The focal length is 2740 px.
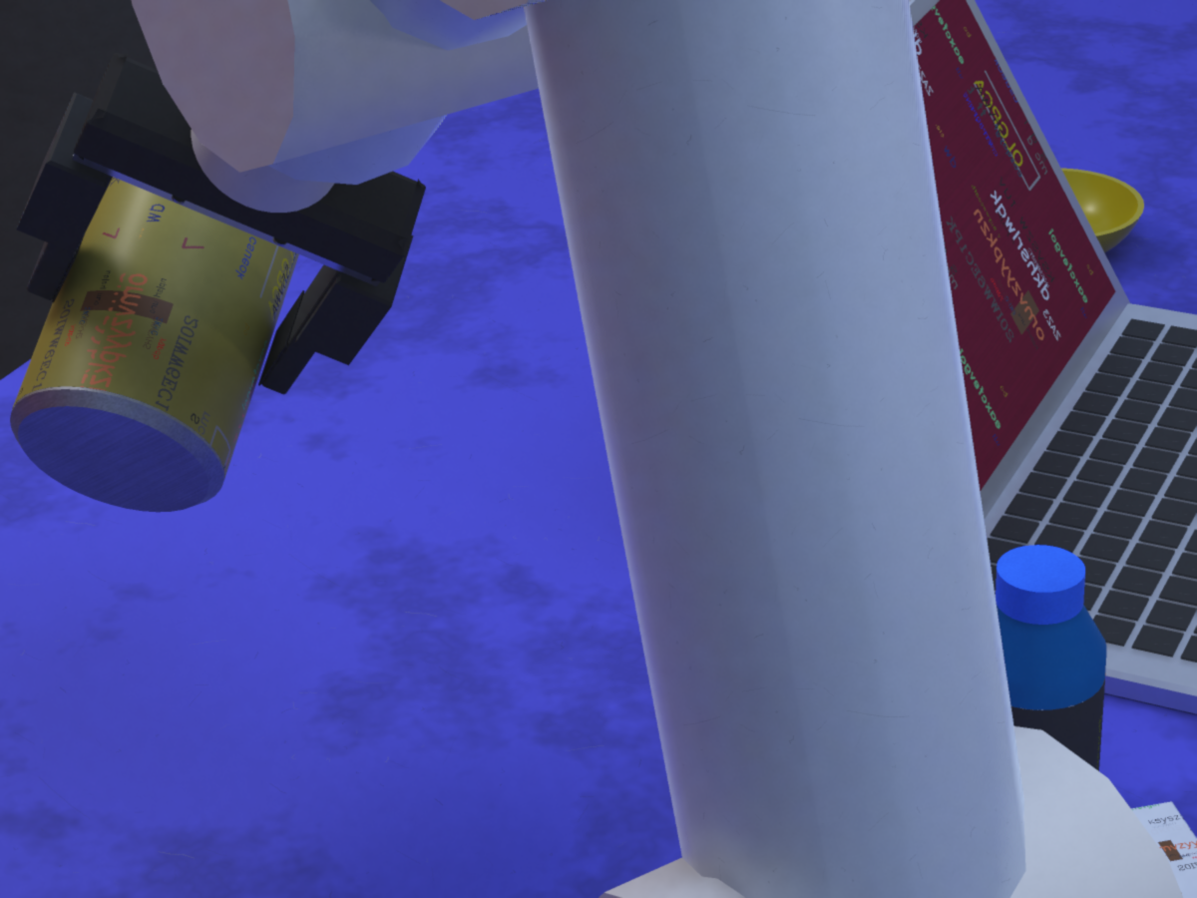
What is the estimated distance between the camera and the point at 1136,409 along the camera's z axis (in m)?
1.21

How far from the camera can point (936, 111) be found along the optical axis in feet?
3.95

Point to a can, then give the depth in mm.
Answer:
[151, 353], 898 mm

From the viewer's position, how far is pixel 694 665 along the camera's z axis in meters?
0.60

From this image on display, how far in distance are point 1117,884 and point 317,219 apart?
1.111ft

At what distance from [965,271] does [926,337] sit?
0.61 metres

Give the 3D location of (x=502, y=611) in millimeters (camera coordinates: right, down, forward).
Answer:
(-39, 66, 1115)

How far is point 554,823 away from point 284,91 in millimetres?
384

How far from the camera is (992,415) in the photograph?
3.832ft

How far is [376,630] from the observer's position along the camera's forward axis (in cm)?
110.7

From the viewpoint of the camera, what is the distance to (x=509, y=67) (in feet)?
2.38

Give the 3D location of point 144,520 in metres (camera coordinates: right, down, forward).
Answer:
(-0.197, 0.031, 1.187)

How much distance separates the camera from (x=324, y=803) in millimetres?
1008

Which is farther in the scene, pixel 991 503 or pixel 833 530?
pixel 991 503

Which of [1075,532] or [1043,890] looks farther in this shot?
[1075,532]

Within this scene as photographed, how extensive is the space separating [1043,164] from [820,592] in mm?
723

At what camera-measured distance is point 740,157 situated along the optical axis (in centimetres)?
55.9
